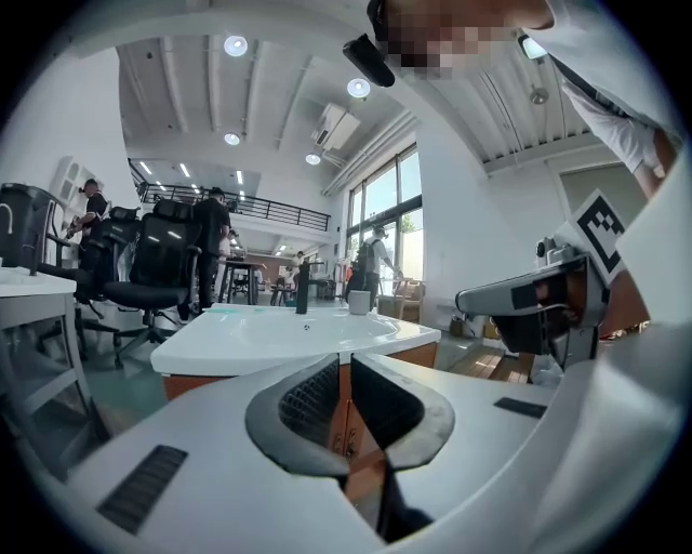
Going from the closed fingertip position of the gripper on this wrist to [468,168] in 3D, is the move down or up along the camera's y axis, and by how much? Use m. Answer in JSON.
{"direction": "up", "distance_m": 1.817}

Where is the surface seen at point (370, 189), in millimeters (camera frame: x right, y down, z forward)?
(889, -3087, 5508)

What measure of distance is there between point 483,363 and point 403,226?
3.566 meters

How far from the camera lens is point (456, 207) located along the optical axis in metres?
2.533

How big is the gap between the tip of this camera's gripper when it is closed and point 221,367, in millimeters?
203

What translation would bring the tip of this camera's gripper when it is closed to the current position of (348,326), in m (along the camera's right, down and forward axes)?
(0.001, 0.106, 0.384)

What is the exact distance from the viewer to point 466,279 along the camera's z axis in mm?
2363

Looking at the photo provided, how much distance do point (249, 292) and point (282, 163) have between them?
6.679 meters

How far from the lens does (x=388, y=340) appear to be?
34.6cm

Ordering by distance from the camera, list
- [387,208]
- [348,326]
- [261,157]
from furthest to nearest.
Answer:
[261,157] → [387,208] → [348,326]

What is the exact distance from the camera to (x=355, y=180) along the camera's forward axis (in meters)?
5.795

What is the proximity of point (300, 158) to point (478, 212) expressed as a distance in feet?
24.252

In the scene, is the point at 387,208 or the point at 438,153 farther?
the point at 387,208

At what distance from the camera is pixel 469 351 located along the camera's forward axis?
159.8 centimetres

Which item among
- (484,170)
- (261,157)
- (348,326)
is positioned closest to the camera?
(348,326)

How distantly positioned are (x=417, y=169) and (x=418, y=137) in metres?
0.823

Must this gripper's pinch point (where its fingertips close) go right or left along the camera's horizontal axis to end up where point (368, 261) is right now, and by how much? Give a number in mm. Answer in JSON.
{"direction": "right", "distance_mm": 323}

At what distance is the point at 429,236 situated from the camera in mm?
3040

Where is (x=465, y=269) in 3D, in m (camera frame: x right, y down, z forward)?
(2.007, -0.083, 2.389)

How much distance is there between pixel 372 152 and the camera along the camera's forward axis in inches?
180.12

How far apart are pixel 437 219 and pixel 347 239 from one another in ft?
12.731

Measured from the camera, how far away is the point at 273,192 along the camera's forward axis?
19.998ft

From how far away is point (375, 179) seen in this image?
523.8 centimetres

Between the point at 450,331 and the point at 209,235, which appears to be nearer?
the point at 209,235

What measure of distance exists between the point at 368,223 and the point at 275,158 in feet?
16.864

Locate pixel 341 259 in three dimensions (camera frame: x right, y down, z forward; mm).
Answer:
(-172, -585, 6014)

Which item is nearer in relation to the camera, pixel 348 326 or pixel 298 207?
pixel 348 326
